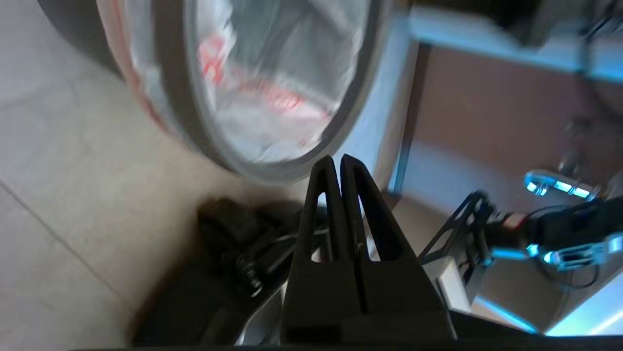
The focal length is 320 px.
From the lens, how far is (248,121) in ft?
0.867

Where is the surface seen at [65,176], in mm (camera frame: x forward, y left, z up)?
(408, 320, 3)

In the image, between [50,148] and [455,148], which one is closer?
[50,148]

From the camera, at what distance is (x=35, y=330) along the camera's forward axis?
0.464 meters

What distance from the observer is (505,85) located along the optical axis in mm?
999

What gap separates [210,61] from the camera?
225 mm

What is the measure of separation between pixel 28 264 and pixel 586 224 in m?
0.830

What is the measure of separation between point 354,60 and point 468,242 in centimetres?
42.8

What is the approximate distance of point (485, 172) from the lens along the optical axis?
3.848 feet

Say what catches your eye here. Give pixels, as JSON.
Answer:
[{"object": "hoop", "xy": [272, 171]}]

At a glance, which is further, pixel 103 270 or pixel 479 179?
pixel 479 179

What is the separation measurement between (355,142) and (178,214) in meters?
0.640

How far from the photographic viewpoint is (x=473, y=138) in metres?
1.147

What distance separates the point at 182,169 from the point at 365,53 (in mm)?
372

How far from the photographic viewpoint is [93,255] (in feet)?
1.594

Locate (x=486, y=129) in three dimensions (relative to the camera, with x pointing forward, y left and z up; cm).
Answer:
(110.2, -61.8, 17.4)

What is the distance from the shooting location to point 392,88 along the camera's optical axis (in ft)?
3.613

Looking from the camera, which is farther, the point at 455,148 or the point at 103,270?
the point at 455,148
